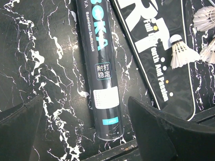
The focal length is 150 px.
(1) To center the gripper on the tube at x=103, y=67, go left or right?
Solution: right
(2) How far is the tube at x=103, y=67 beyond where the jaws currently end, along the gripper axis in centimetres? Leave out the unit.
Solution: 13.5
